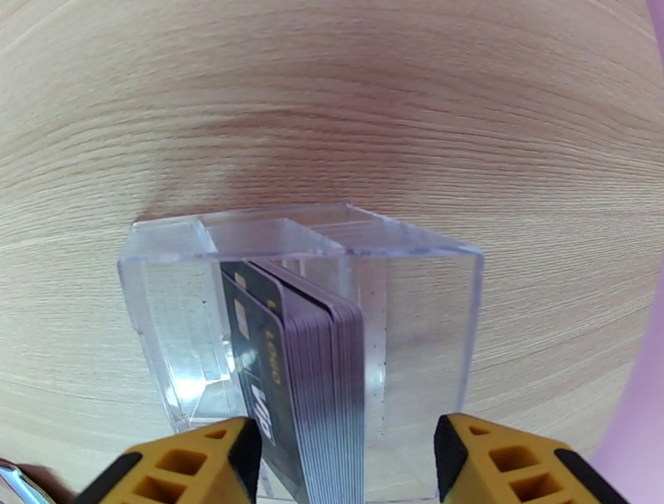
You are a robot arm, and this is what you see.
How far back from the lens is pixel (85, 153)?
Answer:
111 mm, roughly.
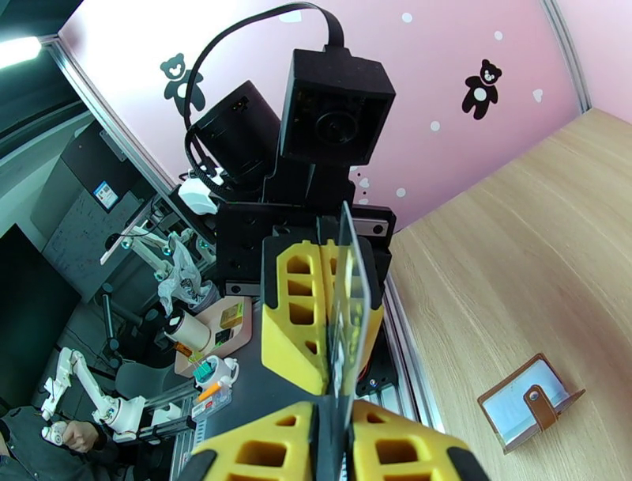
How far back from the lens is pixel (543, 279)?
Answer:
418 mm, roughly.
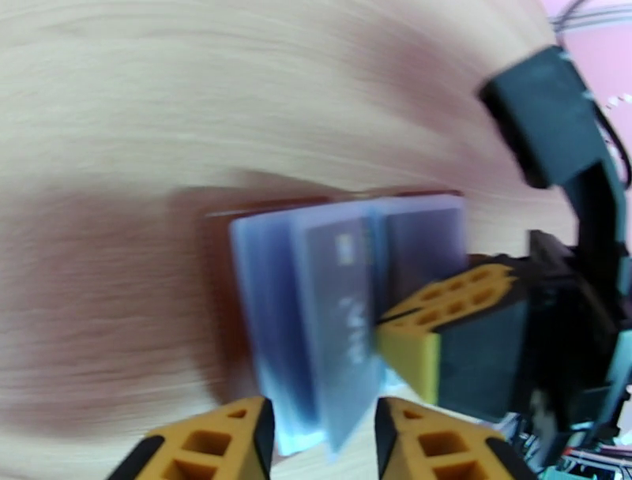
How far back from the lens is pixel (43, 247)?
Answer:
80 mm, roughly.
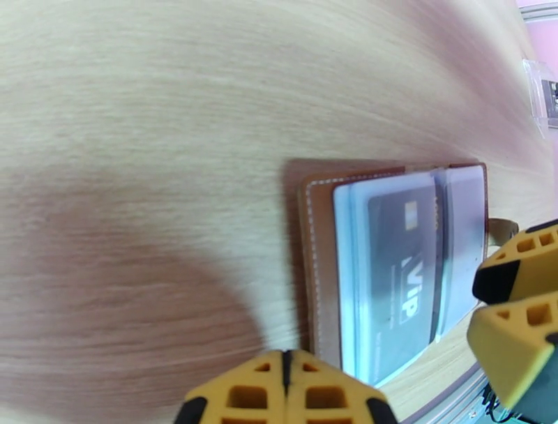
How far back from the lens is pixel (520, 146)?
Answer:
229 mm, roughly.
